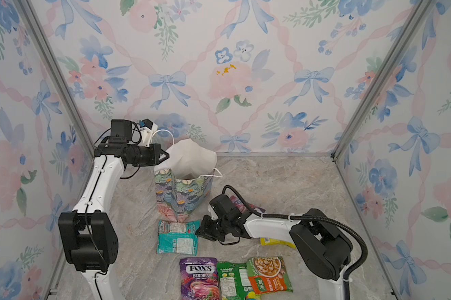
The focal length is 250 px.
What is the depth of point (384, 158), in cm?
95.5
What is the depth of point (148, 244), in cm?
94.2
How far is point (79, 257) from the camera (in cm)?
52.4
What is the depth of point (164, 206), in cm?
98.5
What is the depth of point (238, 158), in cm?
122.0
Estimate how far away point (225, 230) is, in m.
0.817
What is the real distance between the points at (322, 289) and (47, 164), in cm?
95.1
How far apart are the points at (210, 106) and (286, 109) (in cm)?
32.5
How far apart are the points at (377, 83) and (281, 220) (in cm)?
73.5
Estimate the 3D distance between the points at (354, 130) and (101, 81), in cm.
107.0
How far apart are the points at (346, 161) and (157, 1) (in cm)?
103.3
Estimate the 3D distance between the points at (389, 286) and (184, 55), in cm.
110.3
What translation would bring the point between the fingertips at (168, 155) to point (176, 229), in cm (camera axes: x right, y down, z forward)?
2.2, 26.8, 5.8
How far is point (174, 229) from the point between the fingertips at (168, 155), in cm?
27.6
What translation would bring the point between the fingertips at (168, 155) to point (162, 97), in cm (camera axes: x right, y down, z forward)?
-4.4, -25.4, 15.1
